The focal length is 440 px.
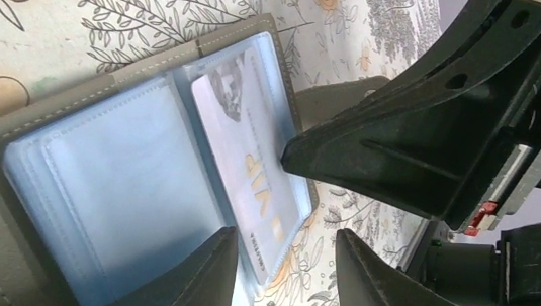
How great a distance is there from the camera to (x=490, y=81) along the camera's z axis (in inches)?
7.02

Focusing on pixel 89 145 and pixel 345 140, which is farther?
pixel 345 140

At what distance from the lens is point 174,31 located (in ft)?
0.526

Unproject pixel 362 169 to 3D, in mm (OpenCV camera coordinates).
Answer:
(42, 8, 197)

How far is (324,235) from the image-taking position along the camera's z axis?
0.251 metres

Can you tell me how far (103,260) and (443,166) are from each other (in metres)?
0.147

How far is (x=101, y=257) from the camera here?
11.0cm

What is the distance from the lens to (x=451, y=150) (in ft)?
0.637

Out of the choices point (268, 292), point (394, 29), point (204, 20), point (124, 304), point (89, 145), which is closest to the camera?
point (124, 304)

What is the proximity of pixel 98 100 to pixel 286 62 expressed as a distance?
0.117 metres

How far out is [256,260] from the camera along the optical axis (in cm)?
17.1

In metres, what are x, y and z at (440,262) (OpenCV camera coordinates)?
(0.165, 0.106, 0.407)

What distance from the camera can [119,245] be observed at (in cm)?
11.4

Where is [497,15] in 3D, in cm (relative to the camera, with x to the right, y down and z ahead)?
(9.8, -5.9, 18.6)

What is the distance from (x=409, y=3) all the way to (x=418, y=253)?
25.2 centimetres

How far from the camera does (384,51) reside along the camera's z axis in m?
0.366

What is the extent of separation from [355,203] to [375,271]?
0.648ft

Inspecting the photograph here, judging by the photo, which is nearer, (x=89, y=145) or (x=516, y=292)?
(x=89, y=145)

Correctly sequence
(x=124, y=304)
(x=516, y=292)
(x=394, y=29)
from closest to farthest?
(x=124, y=304) → (x=516, y=292) → (x=394, y=29)

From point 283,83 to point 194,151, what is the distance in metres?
0.073

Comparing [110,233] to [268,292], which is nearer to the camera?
[110,233]

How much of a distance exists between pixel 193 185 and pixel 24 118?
0.173ft

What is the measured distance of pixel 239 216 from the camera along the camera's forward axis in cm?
16.3
